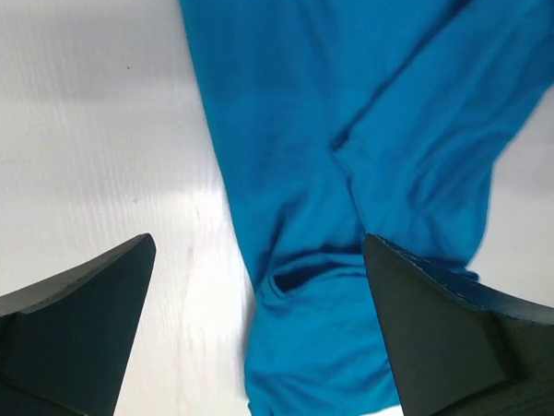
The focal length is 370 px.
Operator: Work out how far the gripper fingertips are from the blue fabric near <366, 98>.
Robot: approx. 11.8cm
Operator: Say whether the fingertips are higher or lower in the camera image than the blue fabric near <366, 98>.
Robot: lower
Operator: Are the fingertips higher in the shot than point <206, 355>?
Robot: yes
